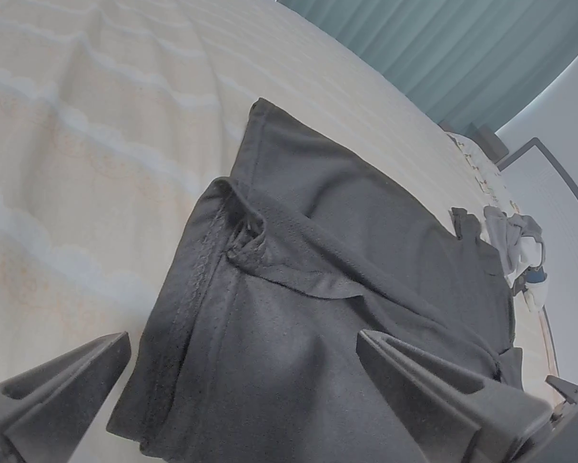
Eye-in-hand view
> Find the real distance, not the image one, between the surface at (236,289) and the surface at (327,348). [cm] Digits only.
6.6
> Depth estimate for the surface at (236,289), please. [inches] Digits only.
5.0
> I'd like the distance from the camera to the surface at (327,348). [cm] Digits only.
14.3
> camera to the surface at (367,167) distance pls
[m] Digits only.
0.288
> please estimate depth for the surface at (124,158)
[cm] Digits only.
12.0
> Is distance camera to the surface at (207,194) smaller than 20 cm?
Yes.
